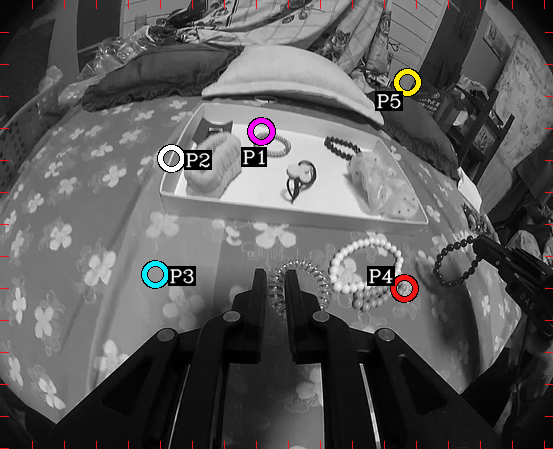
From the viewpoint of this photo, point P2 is 8 in away.
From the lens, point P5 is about 37 in away.
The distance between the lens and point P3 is 7 in.
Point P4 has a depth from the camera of 8 in.
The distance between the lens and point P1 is 13 in.
